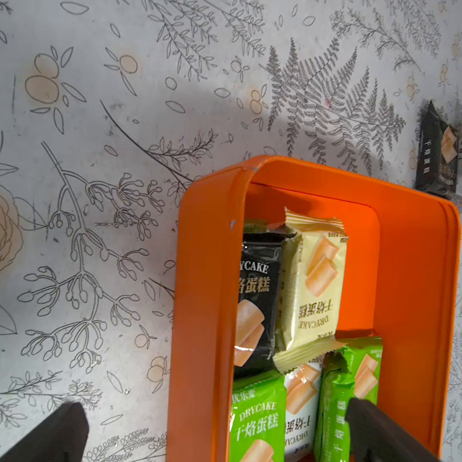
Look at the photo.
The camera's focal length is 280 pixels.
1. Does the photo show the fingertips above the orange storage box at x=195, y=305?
No
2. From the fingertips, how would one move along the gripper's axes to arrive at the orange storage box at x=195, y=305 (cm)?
Left 0.7 cm; up 0.6 cm; forward 4.8 cm
